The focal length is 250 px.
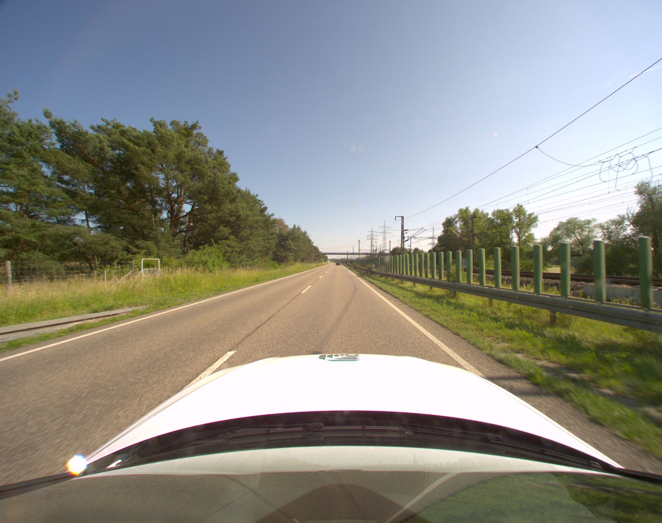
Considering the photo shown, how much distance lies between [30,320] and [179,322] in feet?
14.0

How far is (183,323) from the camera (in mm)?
6460

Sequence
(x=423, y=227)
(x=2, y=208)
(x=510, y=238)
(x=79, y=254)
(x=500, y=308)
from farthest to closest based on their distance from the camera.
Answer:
1. (x=510, y=238)
2. (x=423, y=227)
3. (x=79, y=254)
4. (x=2, y=208)
5. (x=500, y=308)

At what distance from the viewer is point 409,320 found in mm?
6379

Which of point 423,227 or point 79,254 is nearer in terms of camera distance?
point 79,254

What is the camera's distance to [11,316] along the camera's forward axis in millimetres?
6551

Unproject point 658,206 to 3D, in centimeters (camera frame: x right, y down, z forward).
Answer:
(4546, -747, 3489)

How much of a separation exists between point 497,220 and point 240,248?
2336 inches

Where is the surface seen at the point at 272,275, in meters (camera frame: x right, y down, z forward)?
(-7.34, 1.79, 28.61)

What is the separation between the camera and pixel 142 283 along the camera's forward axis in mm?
11504

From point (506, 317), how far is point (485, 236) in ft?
200

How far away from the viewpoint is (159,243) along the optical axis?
21.9 metres

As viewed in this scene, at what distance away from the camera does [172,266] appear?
15.9m

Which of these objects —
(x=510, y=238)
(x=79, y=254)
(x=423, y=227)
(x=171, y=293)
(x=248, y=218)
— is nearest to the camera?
(x=171, y=293)

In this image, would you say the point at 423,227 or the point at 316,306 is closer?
the point at 316,306

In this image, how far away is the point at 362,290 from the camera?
13216 mm

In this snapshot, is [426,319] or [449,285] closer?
[426,319]

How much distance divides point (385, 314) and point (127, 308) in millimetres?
8962

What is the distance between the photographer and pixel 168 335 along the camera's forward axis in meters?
5.45

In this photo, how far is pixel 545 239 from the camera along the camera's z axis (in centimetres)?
4951

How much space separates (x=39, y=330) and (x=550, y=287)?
77.4 ft

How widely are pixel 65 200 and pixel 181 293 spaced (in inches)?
558

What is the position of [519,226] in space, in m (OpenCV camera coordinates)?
(41.81, -7.49, 56.48)
